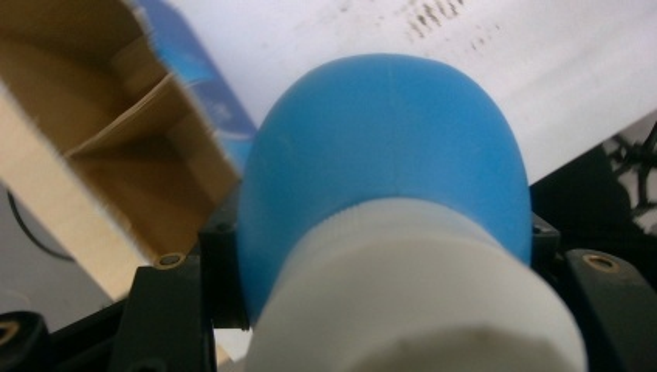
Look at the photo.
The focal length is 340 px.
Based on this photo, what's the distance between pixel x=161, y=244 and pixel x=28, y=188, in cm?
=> About 28 cm apart.
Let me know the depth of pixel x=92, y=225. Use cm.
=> 43 cm or so.
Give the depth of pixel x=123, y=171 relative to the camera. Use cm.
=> I'd say 27 cm.
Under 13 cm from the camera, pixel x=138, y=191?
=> no
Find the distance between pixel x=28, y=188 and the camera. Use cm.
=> Pixel x=28, y=188 sits about 41 cm away.
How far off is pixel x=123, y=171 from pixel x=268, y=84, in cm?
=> They're about 18 cm apart.
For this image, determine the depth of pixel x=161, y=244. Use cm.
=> Depth: 27 cm.
